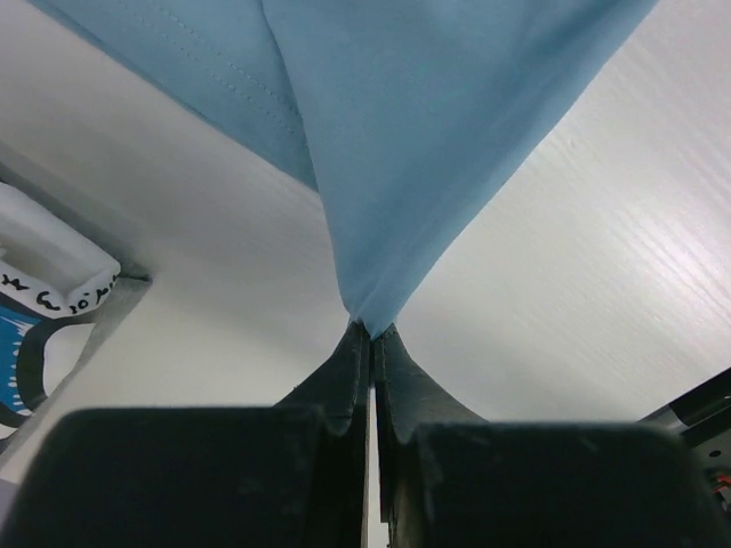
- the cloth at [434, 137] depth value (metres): 0.156
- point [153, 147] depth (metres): 0.164
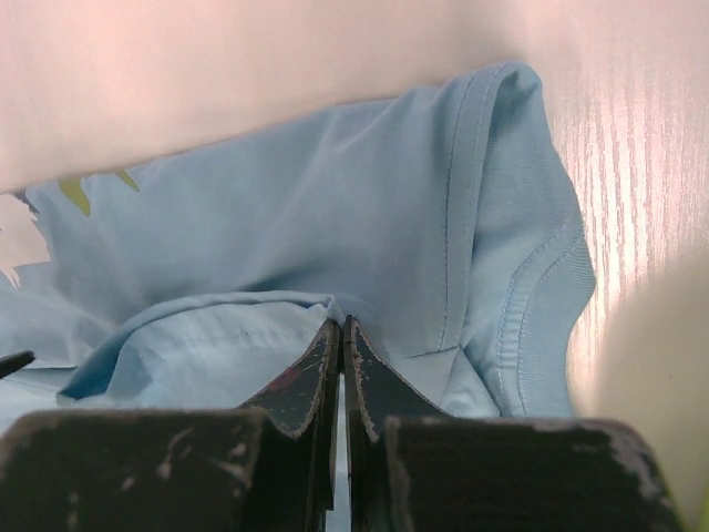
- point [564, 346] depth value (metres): 0.168
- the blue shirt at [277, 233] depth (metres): 0.187
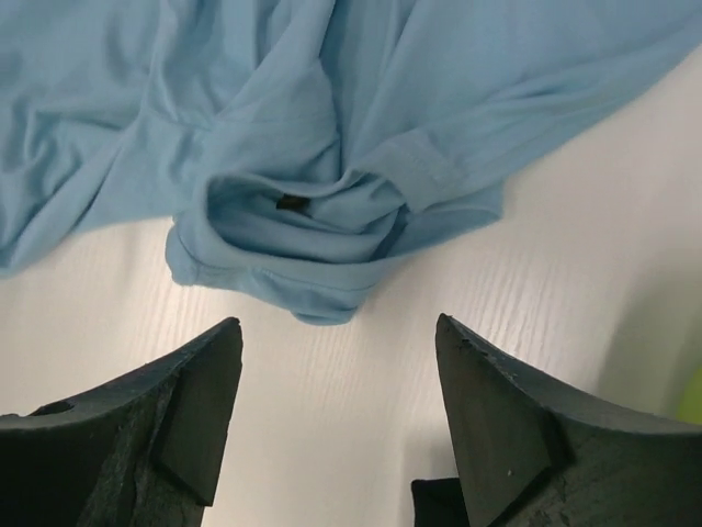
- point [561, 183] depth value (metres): 0.244
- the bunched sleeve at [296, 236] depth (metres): 0.256
